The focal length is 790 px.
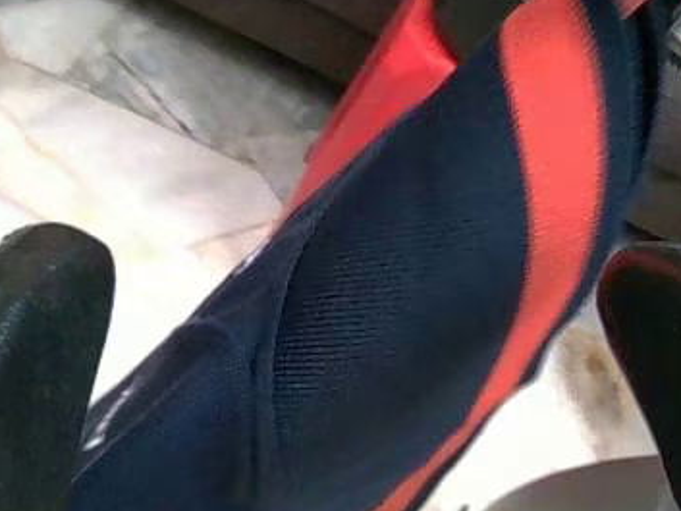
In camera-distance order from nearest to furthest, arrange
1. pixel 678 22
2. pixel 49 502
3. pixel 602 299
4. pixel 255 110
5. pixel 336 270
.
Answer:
pixel 49 502, pixel 602 299, pixel 336 270, pixel 678 22, pixel 255 110

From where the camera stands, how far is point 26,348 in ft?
0.235

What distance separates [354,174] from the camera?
15.8 centimetres

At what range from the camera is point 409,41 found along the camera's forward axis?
2.645 feet

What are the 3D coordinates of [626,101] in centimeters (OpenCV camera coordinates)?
(5.4, -2.9, 14.7)

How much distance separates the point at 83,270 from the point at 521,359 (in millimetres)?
118

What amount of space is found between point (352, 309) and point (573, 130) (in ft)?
0.178

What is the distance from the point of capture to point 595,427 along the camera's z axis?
44.45 inches

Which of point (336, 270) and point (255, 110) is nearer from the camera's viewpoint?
point (336, 270)

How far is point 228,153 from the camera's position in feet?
3.858

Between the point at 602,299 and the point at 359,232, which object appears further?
the point at 359,232

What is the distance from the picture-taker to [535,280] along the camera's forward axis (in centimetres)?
15.8

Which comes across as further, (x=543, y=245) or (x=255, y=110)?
(x=255, y=110)

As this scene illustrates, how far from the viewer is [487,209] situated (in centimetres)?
14.9

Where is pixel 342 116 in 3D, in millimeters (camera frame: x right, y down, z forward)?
(3, -163, 900)

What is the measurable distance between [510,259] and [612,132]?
0.031m

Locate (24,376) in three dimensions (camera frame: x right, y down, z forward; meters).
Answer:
(-0.029, 0.011, 0.071)

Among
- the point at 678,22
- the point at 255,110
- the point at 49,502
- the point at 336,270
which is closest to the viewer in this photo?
the point at 49,502

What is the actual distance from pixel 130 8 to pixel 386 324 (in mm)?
1267

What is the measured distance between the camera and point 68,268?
0.275 ft

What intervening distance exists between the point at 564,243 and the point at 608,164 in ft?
0.057

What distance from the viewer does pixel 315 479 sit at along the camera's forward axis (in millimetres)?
158

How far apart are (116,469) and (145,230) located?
936mm
